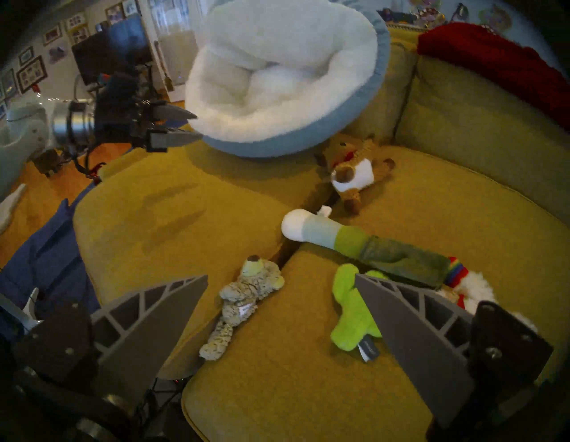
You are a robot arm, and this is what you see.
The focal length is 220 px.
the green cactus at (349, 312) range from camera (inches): 9
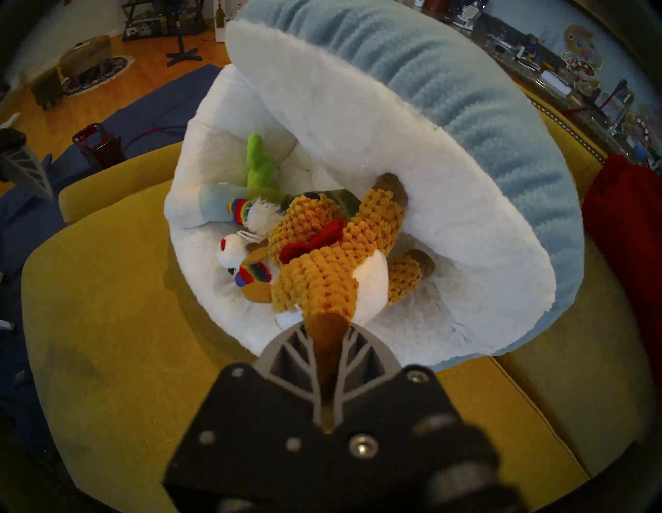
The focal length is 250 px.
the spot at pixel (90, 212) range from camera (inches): 20
